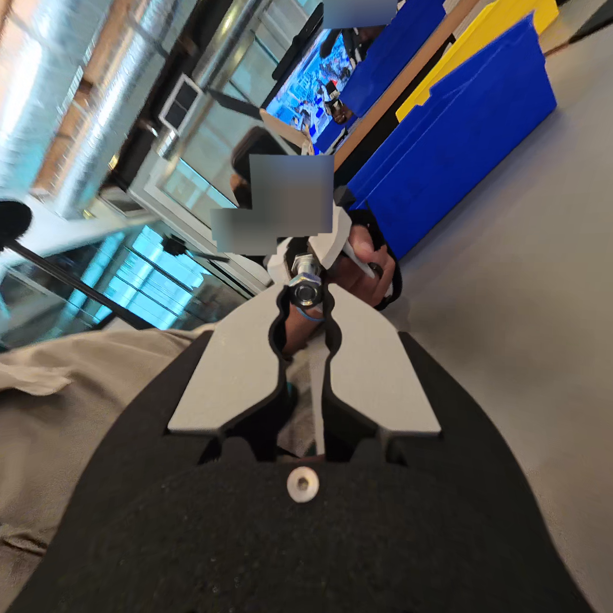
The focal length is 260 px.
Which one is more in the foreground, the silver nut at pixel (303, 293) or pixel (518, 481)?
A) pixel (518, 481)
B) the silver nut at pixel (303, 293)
A) pixel (518, 481)
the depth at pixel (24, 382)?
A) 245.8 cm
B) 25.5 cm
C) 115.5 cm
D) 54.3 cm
B) 25.5 cm
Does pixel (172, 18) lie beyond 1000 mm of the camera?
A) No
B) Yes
B) Yes
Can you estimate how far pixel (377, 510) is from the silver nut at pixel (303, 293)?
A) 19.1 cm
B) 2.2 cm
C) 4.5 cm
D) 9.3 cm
D) 9.3 cm
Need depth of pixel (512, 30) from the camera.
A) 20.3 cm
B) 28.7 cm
B) 28.7 cm
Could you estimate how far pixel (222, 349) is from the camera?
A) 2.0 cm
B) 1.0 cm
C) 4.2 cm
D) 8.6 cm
D) 8.6 cm
